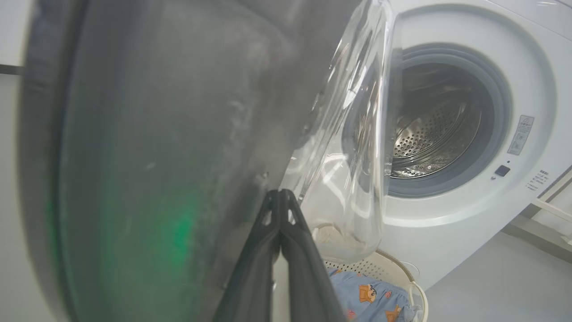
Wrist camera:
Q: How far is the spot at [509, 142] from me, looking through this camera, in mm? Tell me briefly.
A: The depth of the spot at [509, 142] is 434 millimeters.
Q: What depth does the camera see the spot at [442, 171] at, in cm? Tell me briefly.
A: The camera sees the spot at [442, 171] at a depth of 50.0 centimeters.
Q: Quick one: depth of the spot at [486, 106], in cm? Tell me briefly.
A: In this image, the depth of the spot at [486, 106] is roughly 41.6 centimeters.
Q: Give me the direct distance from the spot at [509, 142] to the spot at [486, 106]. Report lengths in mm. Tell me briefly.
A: Between the spot at [509, 142] and the spot at [486, 106], the distance is 96 millimeters.
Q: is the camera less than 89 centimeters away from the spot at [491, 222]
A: yep
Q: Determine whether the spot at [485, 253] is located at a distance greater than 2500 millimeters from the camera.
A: nope
